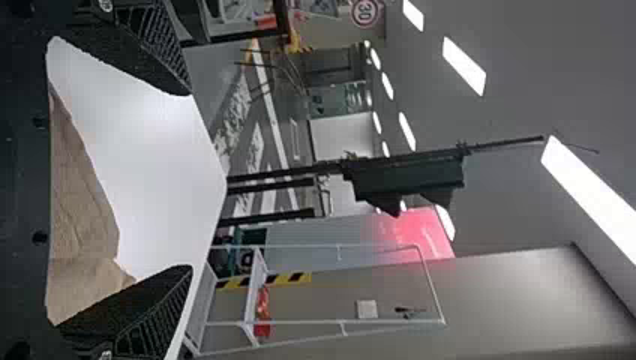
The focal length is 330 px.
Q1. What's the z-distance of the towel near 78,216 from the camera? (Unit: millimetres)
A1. 321 millimetres

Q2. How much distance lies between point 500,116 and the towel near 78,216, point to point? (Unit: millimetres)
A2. 3494 millimetres

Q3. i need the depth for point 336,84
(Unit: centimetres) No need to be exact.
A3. 806 centimetres

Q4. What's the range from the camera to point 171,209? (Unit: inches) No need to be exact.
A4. 21 inches

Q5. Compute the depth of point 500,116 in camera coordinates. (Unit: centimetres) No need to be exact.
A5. 314 centimetres

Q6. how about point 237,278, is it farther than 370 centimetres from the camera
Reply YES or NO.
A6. NO

